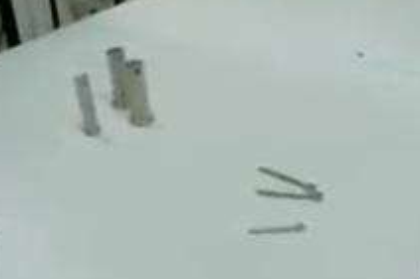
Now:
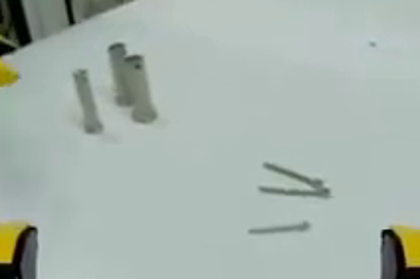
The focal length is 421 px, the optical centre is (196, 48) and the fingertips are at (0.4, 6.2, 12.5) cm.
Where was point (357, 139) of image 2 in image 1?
[347, 146]
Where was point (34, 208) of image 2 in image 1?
[27, 207]
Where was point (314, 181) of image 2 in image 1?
[307, 185]
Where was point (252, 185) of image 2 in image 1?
[249, 187]
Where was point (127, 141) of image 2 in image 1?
[124, 144]
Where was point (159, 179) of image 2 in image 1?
[158, 181]
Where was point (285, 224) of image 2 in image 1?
[281, 226]
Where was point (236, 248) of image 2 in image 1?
[232, 249]
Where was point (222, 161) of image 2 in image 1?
[217, 165]
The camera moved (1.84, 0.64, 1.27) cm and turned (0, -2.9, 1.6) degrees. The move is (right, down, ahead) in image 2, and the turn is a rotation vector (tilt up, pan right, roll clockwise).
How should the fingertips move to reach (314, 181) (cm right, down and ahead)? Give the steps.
Same point in image 1: (307, 185)
Lens distortion: large, but it mostly cancels out here
With the camera's turn undone = (307, 185) rotated by (0, 2.9, -1.6) degrees = (334, 184)
Disparity in x = 334 - 314 = 20 px
Pixels from centre = 334 - 196 = 138 px
Depth = (focal length · move right - pixels from centre · move ahead) / disparity = (421 · 1.84 - 138 · 1.27) / 20 = (774.64 - 175.26) / 20 = 599.38 / 20 = 30.0 cm
Right of the camera ≈ 8.9 cm
Down from the camera ≈ 10.1 cm
Offset = (right, down, depth) - fingertips = (8.9, 10.1, 30.0) - (0.4, 6.2, 12.5) = (8.5, 3.9, 17.5) cm
Would closing now pinch that exact spot? no
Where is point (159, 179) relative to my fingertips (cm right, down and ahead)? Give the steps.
Same point in image 1: (158, 181)
Lens distortion: small
With the camera's turn undone = (158, 181) rotated by (0, 2.9, -1.6) degrees = (183, 181)
Disparity in x = 183 - 159 = 24 px
Pixels from centre = 183 - 196 = -13 px
Depth = (focal length · move right - pixels from centre · move ahead) / disparity = (421 · 1.84 - (-13) · 1.27) / 24 = (774.64 - (-16.51)) / 24 = 791.15 / 24 = 33.0 cm
Right of the camera ≈ -3.0 cm
Down from the camera ≈ 10.6 cm
Offset = (right, down, depth) - fingertips = (-3.0, 10.6, 33.0) - (0.4, 6.2, 12.5) = (-3.4, 4.4, 20.5) cm
Would closing now pinch that exact spot? no
